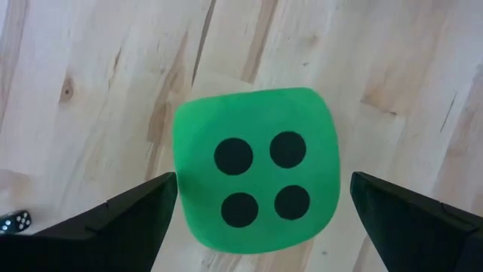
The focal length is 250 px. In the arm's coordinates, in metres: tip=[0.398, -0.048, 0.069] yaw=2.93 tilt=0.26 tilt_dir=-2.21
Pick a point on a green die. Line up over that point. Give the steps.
Green die: pixel (255, 167)
Where the gripper would land: (266, 180)
Gap right in the image ≈ -0.006 m
Gap up in the image ≈ 0.007 m
Image right, in the arm's axes = (cos(yaw), sin(yaw)) = (cos(2.93), sin(2.93)) = (-0.978, 0.210)
Image up, in the arm's axes = (-sin(yaw), cos(yaw)) = (-0.210, -0.978)
Move = gap right * image right + gap up * image up = -0.006 * (-0.978, 0.210) + 0.007 * (-0.210, -0.978) = (0.004, -0.008) m
Goal = tip + move = (0.398, -0.048) + (0.004, -0.008) = (0.402, -0.056) m
Distance to move = sqrt(0.004^2 + (-0.008)^2) = 0.009 m
Lined up before moving (within 0.02 m)? 0.009 < 0.02, so yes
